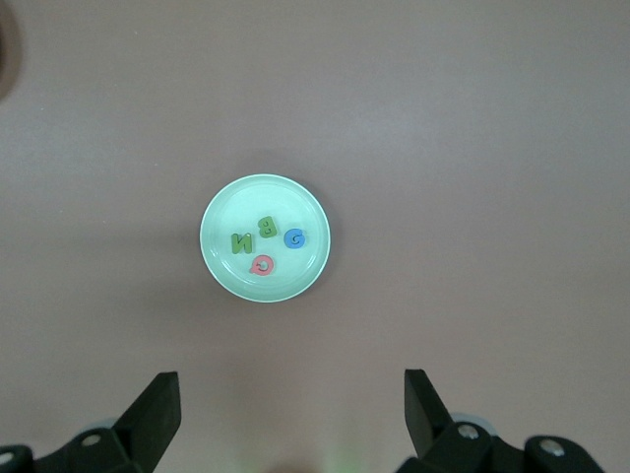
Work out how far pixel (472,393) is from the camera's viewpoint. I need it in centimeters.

Roughly 65 centimeters.

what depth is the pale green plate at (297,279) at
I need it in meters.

Somewhere near 0.60 meters.

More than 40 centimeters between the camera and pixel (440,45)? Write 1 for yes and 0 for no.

1

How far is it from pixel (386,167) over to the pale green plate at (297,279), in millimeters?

Just about 222 millimeters.

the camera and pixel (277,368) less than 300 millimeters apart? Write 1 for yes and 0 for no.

0

